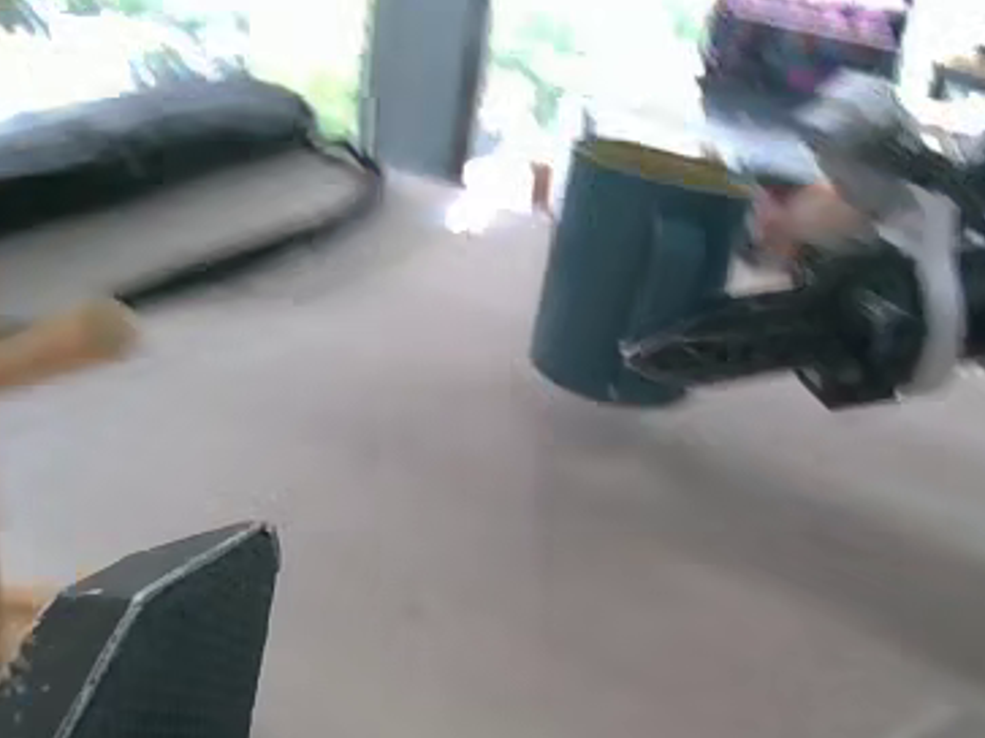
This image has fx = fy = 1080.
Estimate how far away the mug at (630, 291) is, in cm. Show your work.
Real span: about 10.6 cm
Edge pixels: (603, 400), (666, 153)
Span in the image = sqrt((666 - 603)^2 + (400 - 153)^2) = 255 px
Depth = focal length * real span / span in the image = 1080 * 10.6 / 255 = 44.9 cm
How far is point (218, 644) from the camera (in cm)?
8.6
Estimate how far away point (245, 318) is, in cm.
52.4
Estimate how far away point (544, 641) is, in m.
0.327
